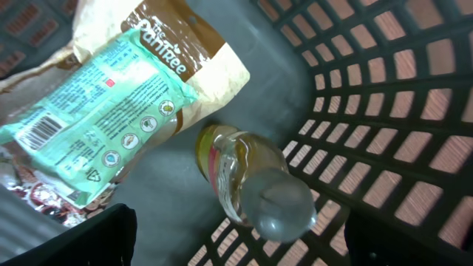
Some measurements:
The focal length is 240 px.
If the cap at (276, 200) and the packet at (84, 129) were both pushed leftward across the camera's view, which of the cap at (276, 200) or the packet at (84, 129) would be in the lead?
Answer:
the packet
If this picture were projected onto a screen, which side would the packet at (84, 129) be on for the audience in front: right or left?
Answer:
left
